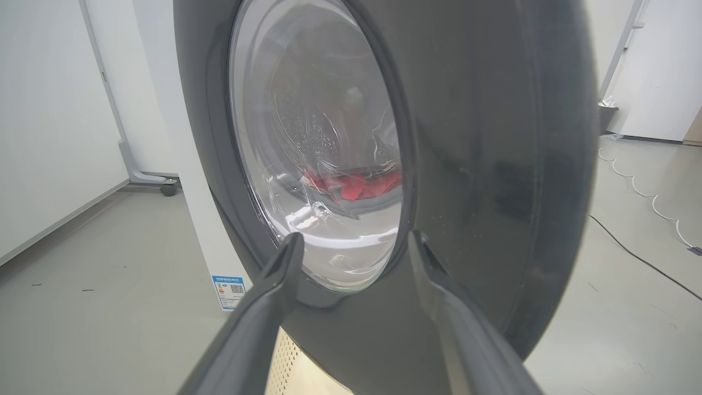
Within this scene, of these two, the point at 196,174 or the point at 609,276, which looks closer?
the point at 196,174

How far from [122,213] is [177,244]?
29.5 centimetres

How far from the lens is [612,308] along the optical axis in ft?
2.143

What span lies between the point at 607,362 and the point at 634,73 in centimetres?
261.7

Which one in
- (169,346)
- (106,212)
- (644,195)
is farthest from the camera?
(644,195)

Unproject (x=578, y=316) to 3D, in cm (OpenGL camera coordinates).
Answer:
(55.0, -30.1, -63.0)

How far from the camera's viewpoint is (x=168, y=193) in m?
0.979

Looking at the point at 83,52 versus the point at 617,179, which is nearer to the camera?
the point at 83,52

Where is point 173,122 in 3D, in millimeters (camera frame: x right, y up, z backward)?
(-258, 100, -384)

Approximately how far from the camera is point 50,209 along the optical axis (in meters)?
0.665

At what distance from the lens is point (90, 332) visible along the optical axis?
519 millimetres

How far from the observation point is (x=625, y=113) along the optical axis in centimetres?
212.4

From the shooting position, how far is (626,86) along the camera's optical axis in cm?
207.6

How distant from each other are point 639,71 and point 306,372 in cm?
307.7

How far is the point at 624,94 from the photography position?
2.101 metres

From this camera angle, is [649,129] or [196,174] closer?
[196,174]

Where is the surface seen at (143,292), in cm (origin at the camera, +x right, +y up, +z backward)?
(-49.1, -23.7, -62.0)

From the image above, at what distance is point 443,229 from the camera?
0.124m

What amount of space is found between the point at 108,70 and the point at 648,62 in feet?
10.818

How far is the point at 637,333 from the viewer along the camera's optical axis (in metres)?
0.587

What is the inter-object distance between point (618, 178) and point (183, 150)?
2005 mm

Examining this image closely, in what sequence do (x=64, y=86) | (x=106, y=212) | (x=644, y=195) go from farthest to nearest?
(x=644, y=195), (x=106, y=212), (x=64, y=86)

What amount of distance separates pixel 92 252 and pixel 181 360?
18.73 inches
